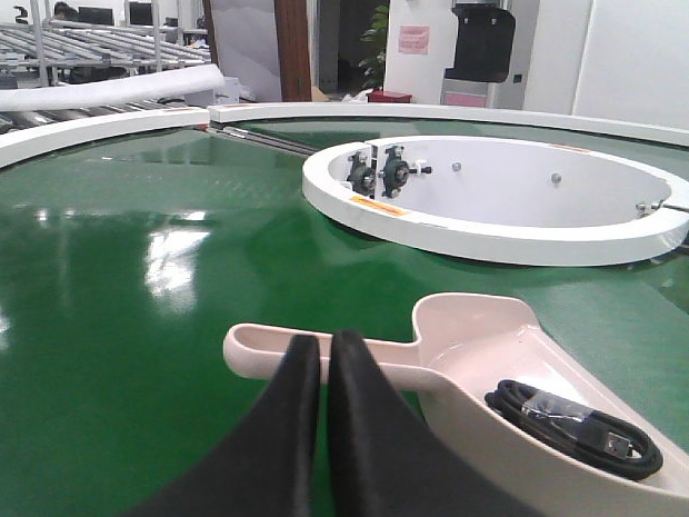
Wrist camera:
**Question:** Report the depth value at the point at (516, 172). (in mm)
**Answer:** 1126 mm

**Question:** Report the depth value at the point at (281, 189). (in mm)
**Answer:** 845 mm

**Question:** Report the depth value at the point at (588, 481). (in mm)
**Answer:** 264 mm

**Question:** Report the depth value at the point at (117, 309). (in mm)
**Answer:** 478 mm

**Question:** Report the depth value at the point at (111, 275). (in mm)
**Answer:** 538 mm

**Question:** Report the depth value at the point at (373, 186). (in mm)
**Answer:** 1006 mm

